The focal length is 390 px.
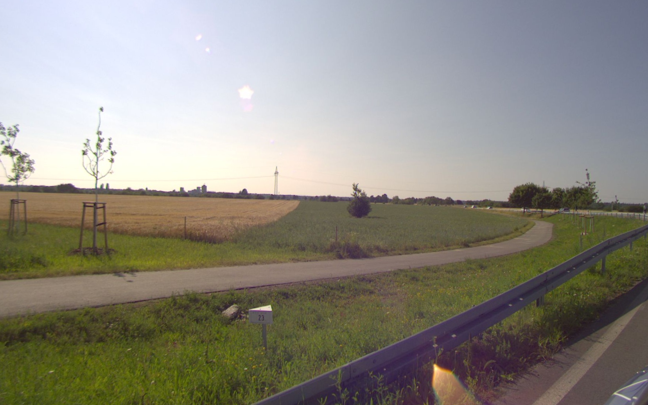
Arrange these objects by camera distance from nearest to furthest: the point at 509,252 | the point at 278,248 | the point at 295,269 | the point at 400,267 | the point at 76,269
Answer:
the point at 76,269 < the point at 295,269 < the point at 400,267 < the point at 278,248 < the point at 509,252

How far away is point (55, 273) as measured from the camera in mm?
9312

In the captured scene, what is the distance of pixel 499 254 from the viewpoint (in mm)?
20976

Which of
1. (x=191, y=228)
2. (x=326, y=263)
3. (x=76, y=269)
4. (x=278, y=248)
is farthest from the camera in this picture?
(x=191, y=228)

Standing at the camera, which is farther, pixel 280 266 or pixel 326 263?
pixel 326 263

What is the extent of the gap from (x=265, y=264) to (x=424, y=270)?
525 cm

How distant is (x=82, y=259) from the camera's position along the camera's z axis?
1162 centimetres

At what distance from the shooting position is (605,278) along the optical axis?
299 inches

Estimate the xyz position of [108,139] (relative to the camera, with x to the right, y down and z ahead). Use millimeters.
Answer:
(-7694, -2168, 13667)

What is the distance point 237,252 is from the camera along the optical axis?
14.7 meters

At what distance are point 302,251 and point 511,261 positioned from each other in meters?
8.91

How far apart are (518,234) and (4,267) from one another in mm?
42701

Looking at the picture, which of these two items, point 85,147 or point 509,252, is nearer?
point 85,147

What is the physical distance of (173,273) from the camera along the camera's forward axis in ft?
33.0

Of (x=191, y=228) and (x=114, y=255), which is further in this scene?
(x=191, y=228)

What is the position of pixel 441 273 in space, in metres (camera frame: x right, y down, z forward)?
(3.88, 2.27, 12.91)

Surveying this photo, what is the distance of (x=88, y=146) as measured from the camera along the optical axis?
13713 mm

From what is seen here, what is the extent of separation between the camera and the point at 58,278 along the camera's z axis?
28.8 feet

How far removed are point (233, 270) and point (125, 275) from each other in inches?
108

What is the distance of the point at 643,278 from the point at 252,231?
56.6 ft

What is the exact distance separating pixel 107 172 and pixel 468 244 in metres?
21.8

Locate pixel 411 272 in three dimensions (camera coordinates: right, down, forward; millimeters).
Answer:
(2693, 2068, 11988)

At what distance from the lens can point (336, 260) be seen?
14859 mm
